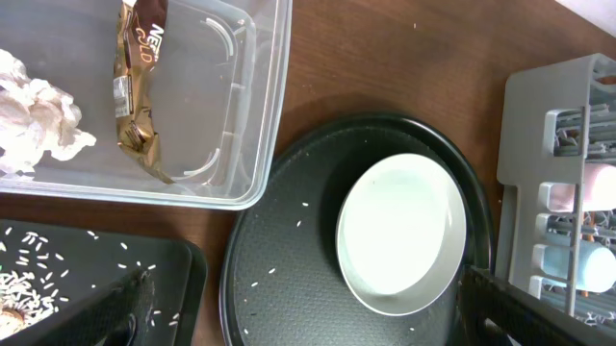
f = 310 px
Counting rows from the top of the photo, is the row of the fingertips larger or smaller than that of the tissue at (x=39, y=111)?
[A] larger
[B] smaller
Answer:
[A] larger
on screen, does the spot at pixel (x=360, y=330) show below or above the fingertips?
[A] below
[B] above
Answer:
[A] below
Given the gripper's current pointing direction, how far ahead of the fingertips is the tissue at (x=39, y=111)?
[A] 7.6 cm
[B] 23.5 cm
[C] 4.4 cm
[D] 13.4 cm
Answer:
[D] 13.4 cm
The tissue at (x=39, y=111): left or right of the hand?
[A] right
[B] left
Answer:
[B] left
